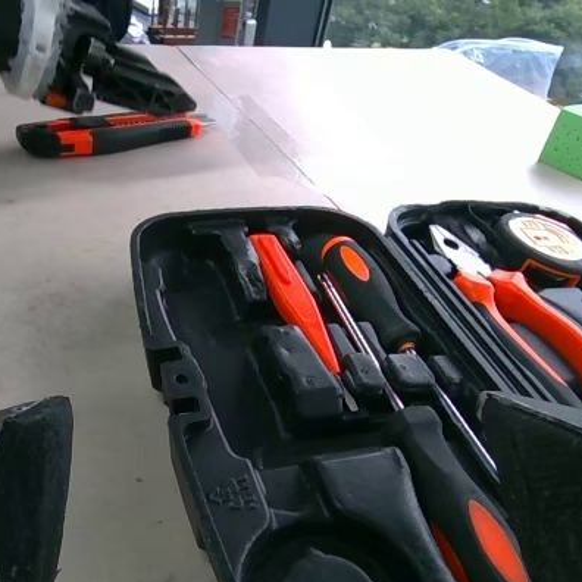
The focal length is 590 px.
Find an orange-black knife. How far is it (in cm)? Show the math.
Location: (113, 135)
Edge pixels: (18, 141), (204, 126)
Size in pixels = √((204 − 18)² + (141 − 126)²) = 187 px
Physical size ≈ 14.3 cm
Distance from the camera = focal length × physical size ÷ size in pixels = 590 × 14.3 ÷ 187 = 45.1 cm
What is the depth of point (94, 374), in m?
0.27
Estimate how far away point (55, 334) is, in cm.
28.5
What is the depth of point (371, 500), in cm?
20.6
